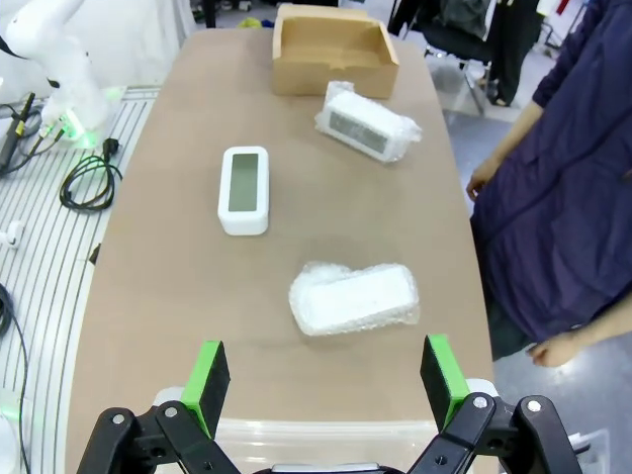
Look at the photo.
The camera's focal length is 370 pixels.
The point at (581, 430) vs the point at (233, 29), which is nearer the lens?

point at (233, 29)

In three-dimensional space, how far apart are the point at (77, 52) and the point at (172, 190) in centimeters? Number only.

47.4

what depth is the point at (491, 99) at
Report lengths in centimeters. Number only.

225.3

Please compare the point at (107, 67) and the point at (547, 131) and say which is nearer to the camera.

point at (547, 131)

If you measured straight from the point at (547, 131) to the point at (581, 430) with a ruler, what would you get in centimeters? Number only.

151.1

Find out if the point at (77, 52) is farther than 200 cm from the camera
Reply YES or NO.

NO

